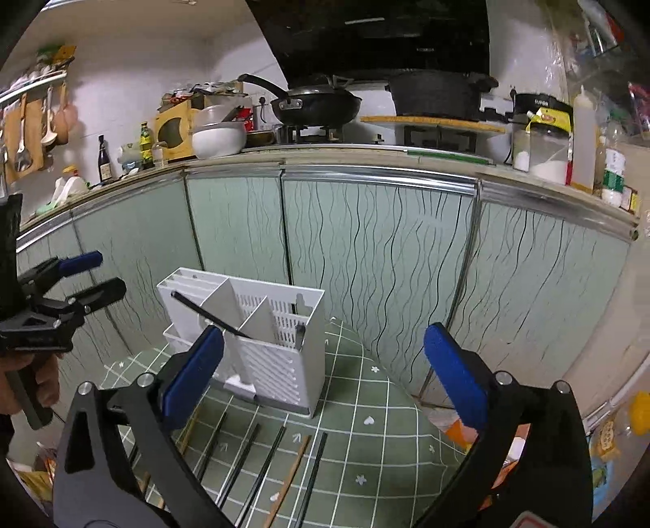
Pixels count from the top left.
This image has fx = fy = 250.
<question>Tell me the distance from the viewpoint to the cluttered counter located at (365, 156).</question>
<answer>0.473 meters</answer>
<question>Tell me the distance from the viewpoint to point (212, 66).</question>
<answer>1.138 meters</answer>
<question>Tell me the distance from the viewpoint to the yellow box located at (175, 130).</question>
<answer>0.925 meters</answer>
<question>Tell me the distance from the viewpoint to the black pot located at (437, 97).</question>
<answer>0.511 meters</answer>
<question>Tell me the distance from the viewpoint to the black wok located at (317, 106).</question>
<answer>0.670 meters</answer>
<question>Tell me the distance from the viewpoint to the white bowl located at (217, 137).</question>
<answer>0.656 meters</answer>
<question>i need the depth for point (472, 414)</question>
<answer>0.061 meters</answer>
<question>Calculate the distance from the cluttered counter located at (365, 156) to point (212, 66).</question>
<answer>1.473 meters</answer>
